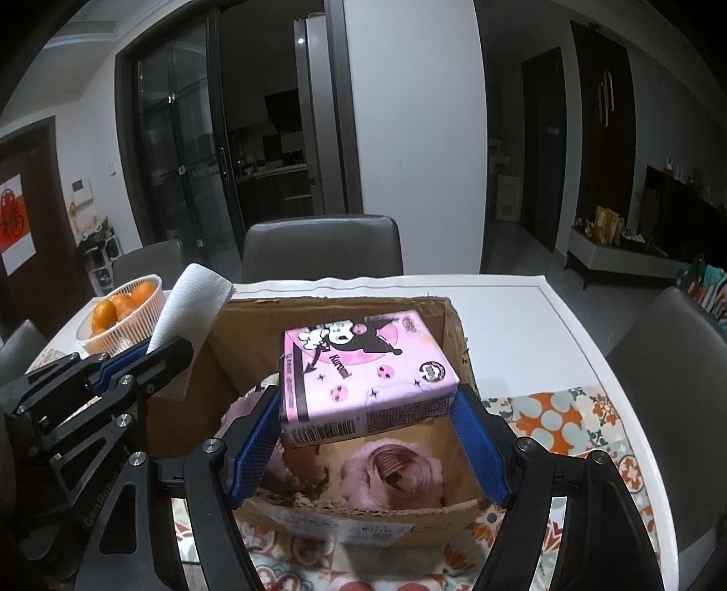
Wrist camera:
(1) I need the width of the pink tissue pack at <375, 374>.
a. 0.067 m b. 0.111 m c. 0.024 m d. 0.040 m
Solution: a. 0.067 m
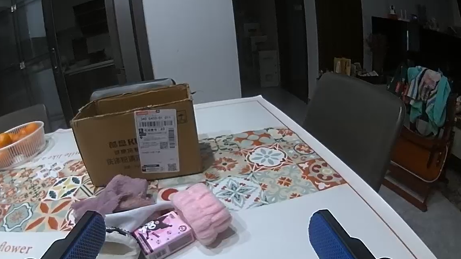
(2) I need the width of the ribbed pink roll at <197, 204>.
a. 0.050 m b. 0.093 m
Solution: a. 0.050 m
